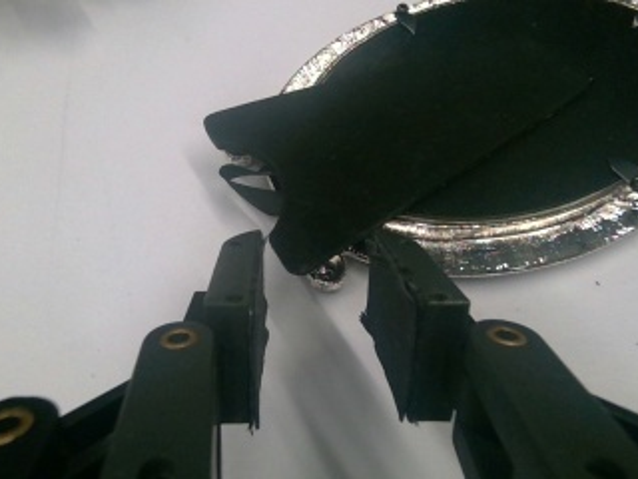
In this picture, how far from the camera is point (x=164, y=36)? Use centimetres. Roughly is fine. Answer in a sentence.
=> The camera is separated from point (x=164, y=36) by 20 centimetres.
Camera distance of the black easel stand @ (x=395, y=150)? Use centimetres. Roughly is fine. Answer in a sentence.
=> The camera sees the black easel stand @ (x=395, y=150) at a depth of 15 centimetres.
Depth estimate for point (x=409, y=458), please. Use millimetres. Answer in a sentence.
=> From the viewpoint of this photo, point (x=409, y=458) is 110 millimetres away.
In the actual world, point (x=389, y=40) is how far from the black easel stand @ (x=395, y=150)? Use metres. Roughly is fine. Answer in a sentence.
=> The segment joining point (x=389, y=40) and the black easel stand @ (x=395, y=150) has a length of 0.06 metres.
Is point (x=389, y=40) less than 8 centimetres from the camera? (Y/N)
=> N
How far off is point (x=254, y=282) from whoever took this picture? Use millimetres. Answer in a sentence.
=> Measured from the camera, point (x=254, y=282) is 77 millimetres away.
